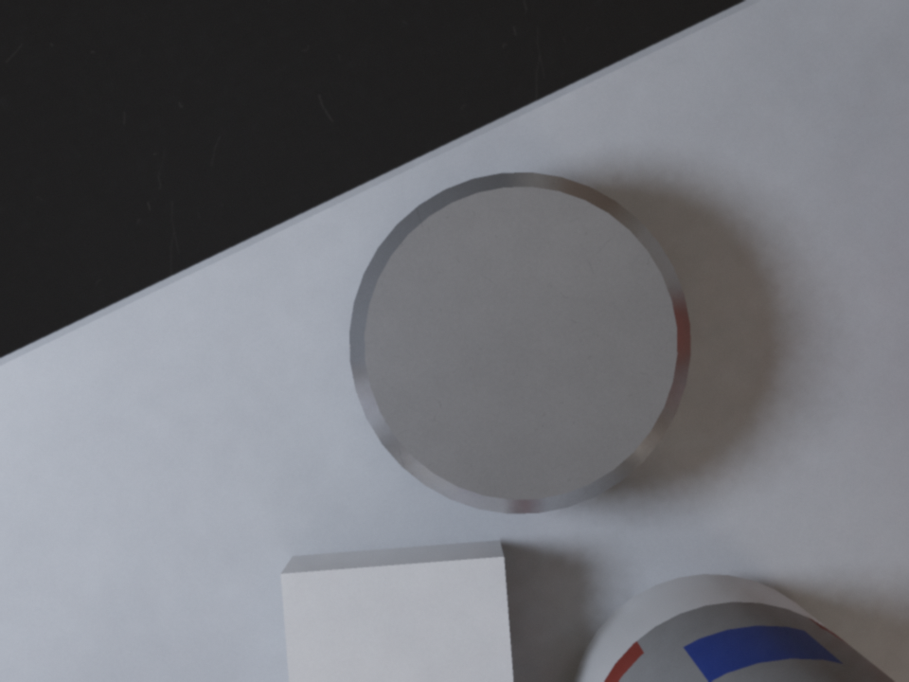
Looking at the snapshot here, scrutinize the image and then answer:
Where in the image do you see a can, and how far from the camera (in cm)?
(520, 343), 35.8 cm

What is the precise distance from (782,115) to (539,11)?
0.949 m

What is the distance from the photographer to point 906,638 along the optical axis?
0.395m

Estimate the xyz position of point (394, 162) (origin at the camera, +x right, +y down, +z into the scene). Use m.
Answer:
(-0.054, -0.161, 1.313)

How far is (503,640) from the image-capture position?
0.366 metres

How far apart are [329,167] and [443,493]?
977 millimetres

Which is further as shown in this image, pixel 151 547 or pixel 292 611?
pixel 151 547

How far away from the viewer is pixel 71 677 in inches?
15.50

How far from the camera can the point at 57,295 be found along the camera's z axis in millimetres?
1313

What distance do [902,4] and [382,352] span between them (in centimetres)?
17.1

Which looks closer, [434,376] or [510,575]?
[434,376]

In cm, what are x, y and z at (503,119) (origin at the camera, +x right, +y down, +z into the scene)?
(1.3, -6.0, 39.4)

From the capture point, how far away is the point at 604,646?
0.376 meters

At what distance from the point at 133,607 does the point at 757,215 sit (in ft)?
0.653

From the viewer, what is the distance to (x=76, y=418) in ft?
1.289

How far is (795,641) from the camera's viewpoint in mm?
311

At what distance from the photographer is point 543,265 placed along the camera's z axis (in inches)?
14.10

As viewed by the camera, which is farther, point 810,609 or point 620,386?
point 810,609
